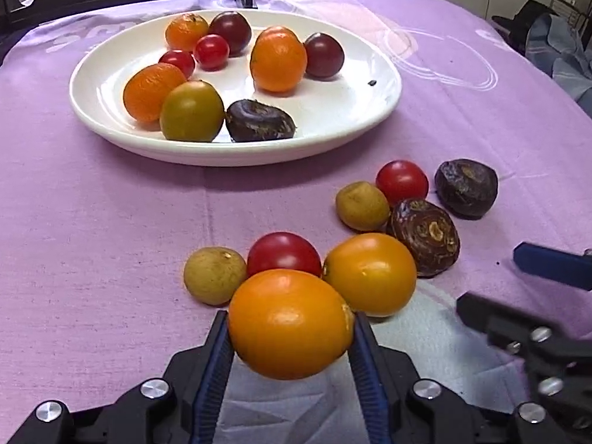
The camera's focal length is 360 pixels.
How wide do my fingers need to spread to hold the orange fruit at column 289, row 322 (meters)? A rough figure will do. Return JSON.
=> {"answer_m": 0.04}
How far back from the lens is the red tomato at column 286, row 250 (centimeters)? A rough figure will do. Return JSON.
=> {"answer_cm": 15}
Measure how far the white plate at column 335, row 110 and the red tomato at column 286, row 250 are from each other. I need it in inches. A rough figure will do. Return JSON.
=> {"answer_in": 6}
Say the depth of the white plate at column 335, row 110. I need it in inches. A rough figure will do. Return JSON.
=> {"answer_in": 10}
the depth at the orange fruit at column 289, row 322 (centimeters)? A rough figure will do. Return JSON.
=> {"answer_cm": 10}
